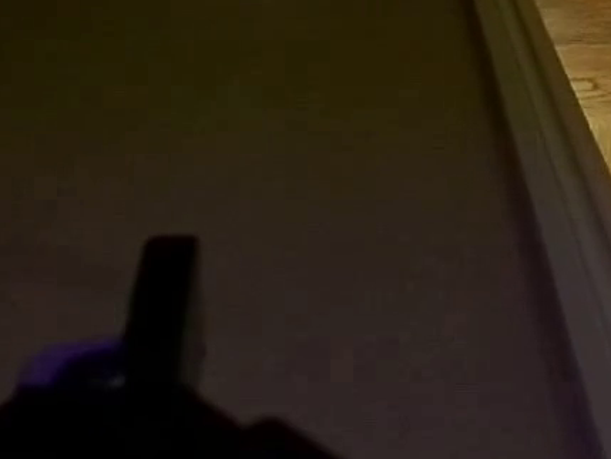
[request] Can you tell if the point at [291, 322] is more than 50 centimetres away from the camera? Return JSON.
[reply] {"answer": true}
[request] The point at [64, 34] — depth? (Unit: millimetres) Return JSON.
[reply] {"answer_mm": 1163}
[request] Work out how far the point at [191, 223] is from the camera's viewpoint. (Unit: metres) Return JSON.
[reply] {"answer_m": 0.762}
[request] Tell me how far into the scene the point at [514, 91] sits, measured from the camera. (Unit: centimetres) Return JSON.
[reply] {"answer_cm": 91.4}
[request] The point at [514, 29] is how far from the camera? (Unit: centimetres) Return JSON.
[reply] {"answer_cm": 107.2}
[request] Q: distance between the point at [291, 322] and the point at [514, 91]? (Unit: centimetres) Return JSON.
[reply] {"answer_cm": 37.5}
